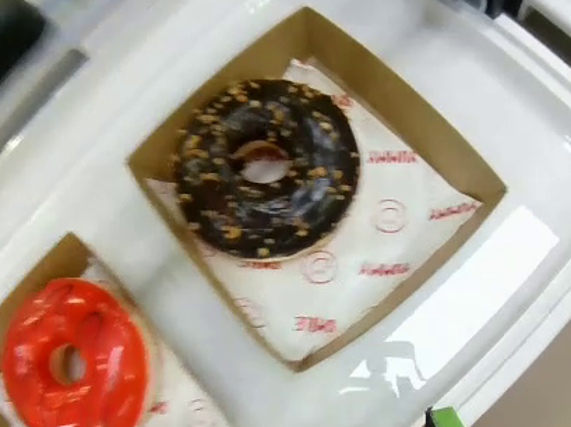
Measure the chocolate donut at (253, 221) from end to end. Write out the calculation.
True size ≈ 8.8 cm
Edges: (176, 184), (358, 153)
Size in the image = √((358 - 176)² + (184 - 153)²) = 185 px
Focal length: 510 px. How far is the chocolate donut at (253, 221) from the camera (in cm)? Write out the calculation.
Distance = focal length · true size / size in the image = 510 · 8.8 / 185 = 24.3 cm
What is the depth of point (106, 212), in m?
0.284
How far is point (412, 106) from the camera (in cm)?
22.7
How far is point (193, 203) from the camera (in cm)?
23.9
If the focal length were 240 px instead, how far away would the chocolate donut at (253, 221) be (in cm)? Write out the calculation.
Distance = focal length · true size / size in the image = 240 · 8.8 / 185 = 11.4 cm
